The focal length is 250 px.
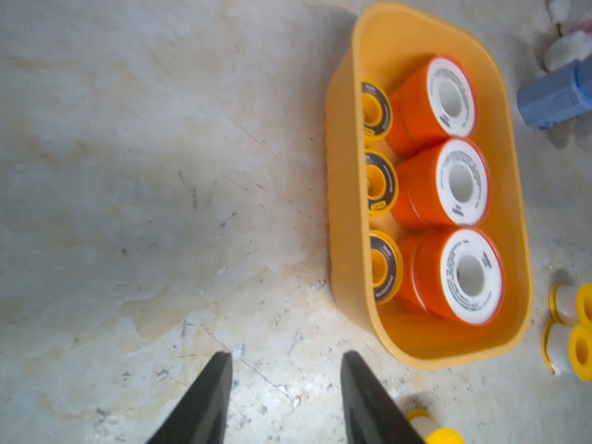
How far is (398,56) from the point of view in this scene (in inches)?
8.92

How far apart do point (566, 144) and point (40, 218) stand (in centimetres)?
62.9

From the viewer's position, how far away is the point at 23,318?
0.459 feet

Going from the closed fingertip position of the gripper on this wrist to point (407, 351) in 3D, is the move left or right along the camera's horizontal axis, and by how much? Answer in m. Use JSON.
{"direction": "right", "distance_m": 0.073}

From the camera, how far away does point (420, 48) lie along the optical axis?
0.726 ft

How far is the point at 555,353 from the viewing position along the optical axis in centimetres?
29.5

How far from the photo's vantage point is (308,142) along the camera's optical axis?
22.3 cm

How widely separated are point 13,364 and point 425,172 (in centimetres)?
29.7

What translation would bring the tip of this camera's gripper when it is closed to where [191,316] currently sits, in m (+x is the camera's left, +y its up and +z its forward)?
(0.071, -0.011, 0.076)

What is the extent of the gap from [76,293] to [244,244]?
0.107 metres

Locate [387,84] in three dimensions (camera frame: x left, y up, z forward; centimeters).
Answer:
(-9.2, 12.8, 25.1)

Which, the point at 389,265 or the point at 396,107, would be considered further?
the point at 396,107

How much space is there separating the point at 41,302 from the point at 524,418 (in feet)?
1.492

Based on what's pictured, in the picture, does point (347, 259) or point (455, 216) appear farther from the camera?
point (455, 216)

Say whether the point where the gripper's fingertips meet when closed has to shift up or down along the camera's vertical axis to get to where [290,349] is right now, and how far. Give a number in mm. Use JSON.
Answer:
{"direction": "down", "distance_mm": 43}

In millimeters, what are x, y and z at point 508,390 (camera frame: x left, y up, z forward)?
(-233, -172, 275)

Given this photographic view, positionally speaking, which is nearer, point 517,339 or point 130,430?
point 130,430

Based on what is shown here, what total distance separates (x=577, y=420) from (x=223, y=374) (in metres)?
0.470

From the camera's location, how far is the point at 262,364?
0.184 metres

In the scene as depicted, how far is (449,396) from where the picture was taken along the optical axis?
244 millimetres

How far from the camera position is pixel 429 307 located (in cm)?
20.4

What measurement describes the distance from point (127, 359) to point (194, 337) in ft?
0.132

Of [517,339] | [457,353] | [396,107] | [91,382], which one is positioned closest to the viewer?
[91,382]

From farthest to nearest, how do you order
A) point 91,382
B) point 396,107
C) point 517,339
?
point 396,107 → point 517,339 → point 91,382

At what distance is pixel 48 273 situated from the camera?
14.7cm

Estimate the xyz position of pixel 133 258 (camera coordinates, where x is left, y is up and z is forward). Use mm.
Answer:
(108, -23, 164)

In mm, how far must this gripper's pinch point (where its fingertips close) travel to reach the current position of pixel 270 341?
102
